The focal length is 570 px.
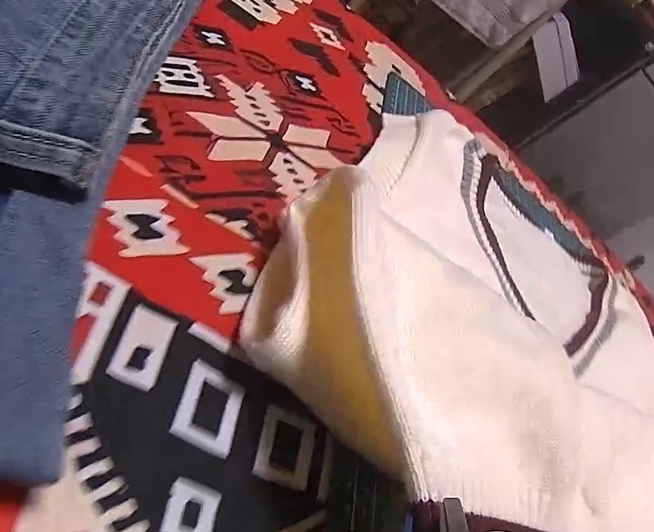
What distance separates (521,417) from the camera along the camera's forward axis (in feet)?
0.630

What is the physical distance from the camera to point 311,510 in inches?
7.64

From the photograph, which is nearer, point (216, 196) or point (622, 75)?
point (216, 196)

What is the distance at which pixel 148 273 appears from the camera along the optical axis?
20.8cm

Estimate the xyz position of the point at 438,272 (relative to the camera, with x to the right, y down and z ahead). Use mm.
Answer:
(41, 2, 207)

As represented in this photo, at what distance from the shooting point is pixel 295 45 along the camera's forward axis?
1.246 feet

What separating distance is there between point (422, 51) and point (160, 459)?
165.8 cm

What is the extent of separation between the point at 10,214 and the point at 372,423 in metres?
0.133

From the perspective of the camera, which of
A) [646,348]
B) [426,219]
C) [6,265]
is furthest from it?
[646,348]

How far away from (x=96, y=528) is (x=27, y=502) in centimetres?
2.2

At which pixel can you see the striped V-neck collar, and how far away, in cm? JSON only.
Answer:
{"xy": [543, 261], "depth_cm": 43.2}

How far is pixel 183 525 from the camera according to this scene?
0.530ft

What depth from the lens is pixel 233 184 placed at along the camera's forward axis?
0.263 m

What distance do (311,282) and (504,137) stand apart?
1721 mm

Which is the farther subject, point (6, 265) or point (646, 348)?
point (646, 348)

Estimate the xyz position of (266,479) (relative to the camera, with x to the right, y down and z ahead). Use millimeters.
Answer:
(-23, 74, 190)

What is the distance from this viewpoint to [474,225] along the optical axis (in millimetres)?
380

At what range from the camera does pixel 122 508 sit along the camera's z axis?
153 millimetres
